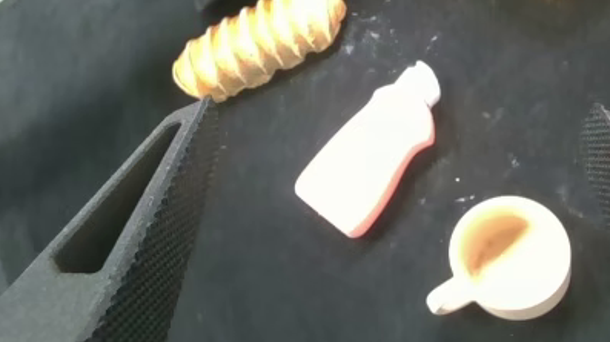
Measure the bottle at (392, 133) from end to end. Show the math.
Actual size ≈ 11.1 cm
Endpoints: (322, 215), (437, 82)
Apparent size = sqrt((437 - 322)^2 + (215 - 82)^2) = 176 px
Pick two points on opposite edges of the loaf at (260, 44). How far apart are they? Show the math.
Actual size ≈ 5.5 cm
Endpoints: (242, 10), (274, 71)
Apparent size = sqrt((274 - 242)^2 + (71 - 10)^2) = 69 px
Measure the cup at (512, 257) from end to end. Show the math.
Actual size ≈ 5.7 cm
Endpoints: (449, 253), (570, 262)
Apparent size = sqrt((570 - 449)^2 + (262 - 253)^2) = 121 px
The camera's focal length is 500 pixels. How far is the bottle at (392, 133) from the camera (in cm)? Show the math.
Depth = focal length * actual size / apparent size = 500 * 11.1 / 176 = 31.5 cm
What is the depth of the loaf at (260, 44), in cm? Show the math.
Depth = focal length * actual size / apparent size = 500 * 5.5 / 69 = 39.9 cm
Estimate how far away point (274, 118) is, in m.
0.38
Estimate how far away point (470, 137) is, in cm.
31.3
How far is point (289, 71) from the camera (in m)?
0.40
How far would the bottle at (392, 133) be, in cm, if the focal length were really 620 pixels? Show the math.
Depth = focal length * actual size / apparent size = 620 * 11.1 / 176 = 39.1 cm
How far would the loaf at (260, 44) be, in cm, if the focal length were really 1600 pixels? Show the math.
Depth = focal length * actual size / apparent size = 1600 * 5.5 / 69 = 127.5 cm
